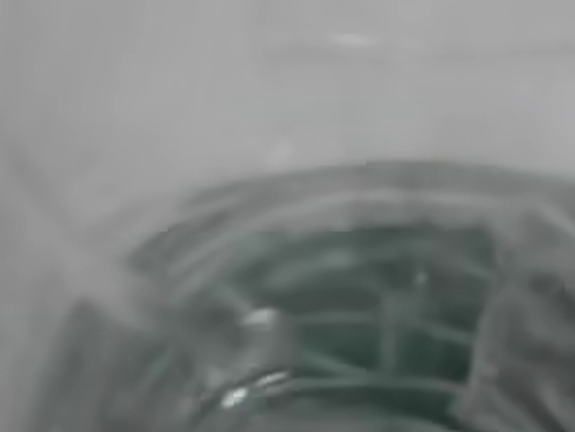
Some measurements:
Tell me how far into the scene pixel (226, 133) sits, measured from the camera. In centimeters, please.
Looks like 26.7 cm.
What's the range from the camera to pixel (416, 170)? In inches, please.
The depth is 9.7 in.
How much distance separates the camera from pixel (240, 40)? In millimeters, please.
About 299 mm.
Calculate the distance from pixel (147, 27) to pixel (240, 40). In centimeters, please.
Straight line: 2.9 cm.
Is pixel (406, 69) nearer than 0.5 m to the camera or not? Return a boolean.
true
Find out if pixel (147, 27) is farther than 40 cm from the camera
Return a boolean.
false
